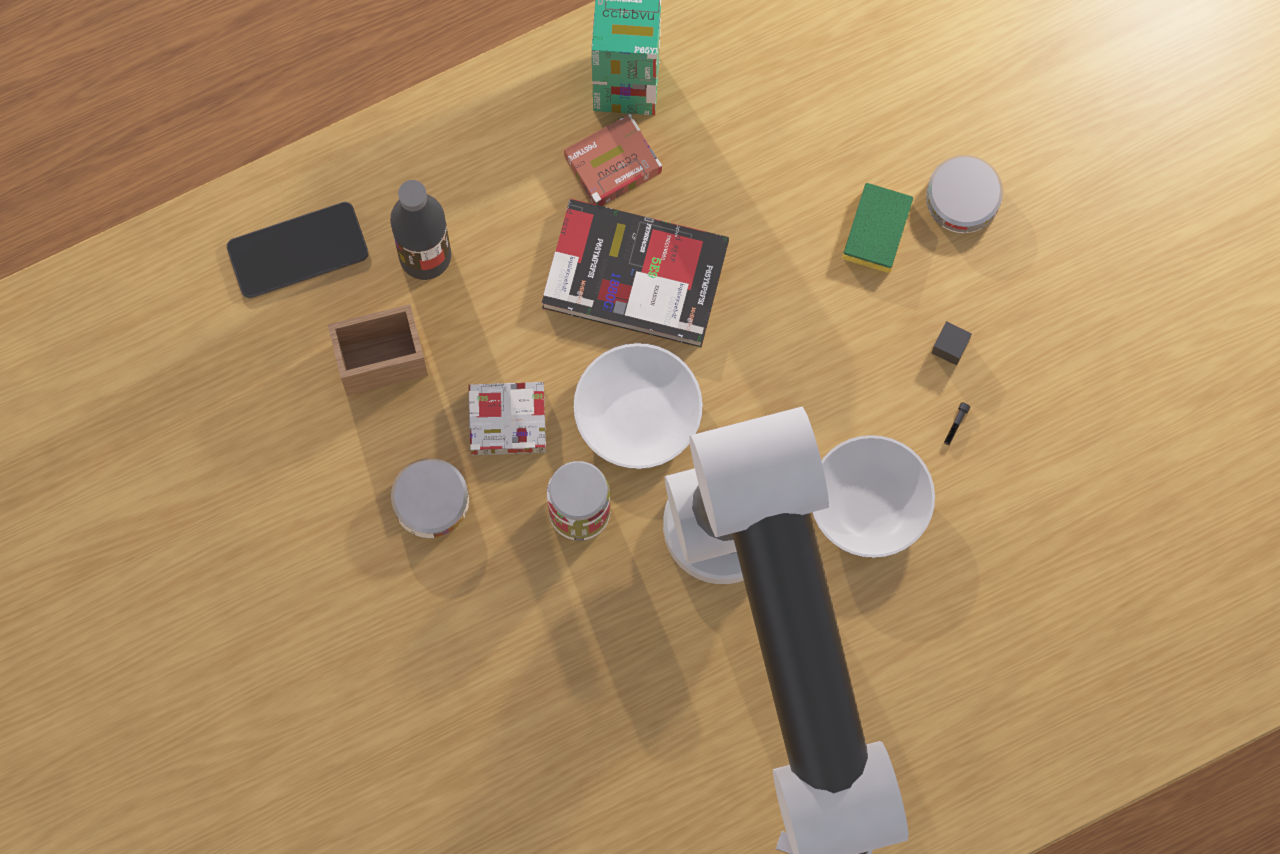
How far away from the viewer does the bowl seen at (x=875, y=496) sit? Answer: 3.72 meters.
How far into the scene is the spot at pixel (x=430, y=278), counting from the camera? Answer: 3.78 meters.
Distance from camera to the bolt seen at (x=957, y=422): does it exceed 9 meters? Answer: No.
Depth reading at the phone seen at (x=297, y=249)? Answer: 3.78 meters.
